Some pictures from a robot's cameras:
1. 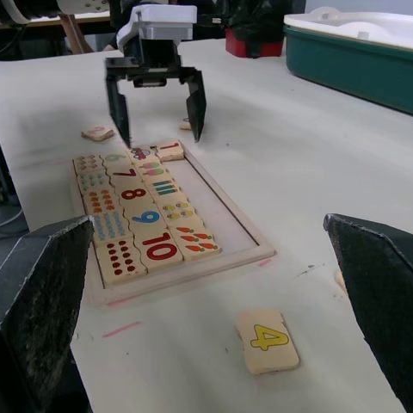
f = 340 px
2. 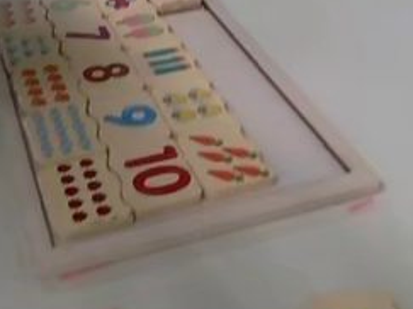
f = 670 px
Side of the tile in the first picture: left.
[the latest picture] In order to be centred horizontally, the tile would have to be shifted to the right.
